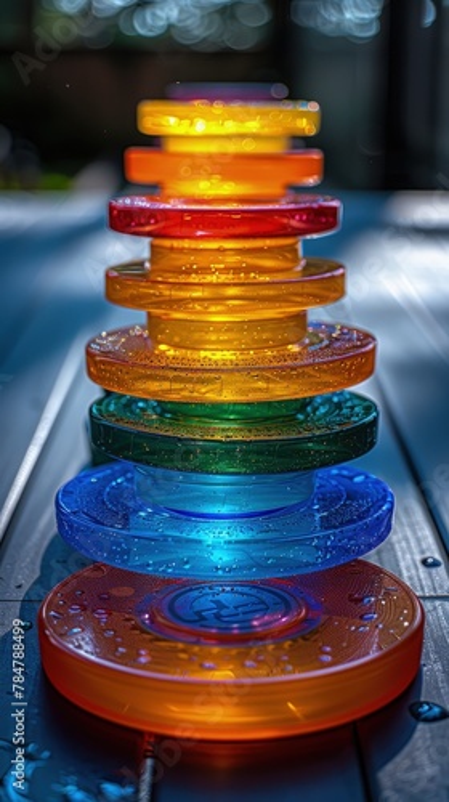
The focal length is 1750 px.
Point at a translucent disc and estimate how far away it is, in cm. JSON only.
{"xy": [231, 648], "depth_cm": 51.4}
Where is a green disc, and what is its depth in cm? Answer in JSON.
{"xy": [234, 433], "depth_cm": 53.4}
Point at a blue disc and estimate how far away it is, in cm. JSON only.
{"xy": [223, 530], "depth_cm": 54.2}
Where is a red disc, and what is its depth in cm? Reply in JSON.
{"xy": [225, 217], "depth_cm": 53.1}
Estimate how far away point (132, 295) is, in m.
0.553
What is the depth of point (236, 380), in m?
0.532
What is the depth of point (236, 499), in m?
0.552
